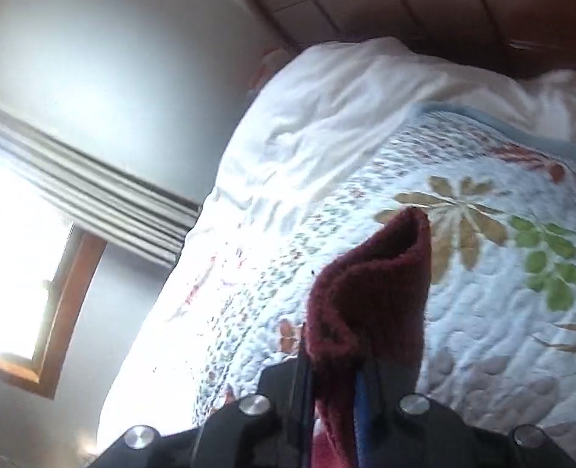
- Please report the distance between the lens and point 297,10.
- 95.5 cm
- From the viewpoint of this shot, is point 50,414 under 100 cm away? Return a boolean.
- False
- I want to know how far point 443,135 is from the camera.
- 46.2 cm
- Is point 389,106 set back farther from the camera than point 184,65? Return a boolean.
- False
